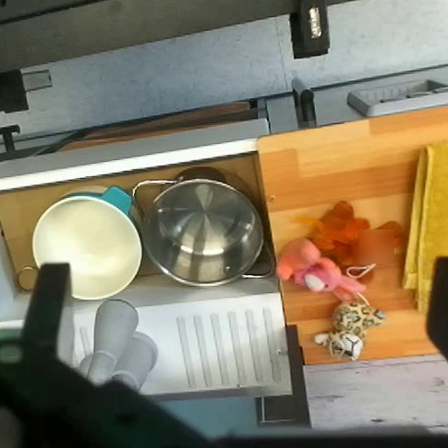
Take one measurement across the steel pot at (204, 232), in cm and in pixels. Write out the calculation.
True size ~ 12.2 cm
Opposite edges: (194, 179), (211, 285)
Apparent size = sqrt((211 - 194)**2 + (285 - 179)**2) = 107 px
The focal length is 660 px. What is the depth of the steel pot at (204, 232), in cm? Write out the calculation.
Distance = focal length * true size / apparent size = 660 * 12.2 / 107 = 75.3 cm
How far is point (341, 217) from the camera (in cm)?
63.8
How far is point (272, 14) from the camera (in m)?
0.481
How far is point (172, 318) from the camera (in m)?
0.717
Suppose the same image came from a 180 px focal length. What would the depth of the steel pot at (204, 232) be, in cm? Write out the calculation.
Distance = focal length * true size / apparent size = 180 * 12.2 / 107 = 20.5 cm
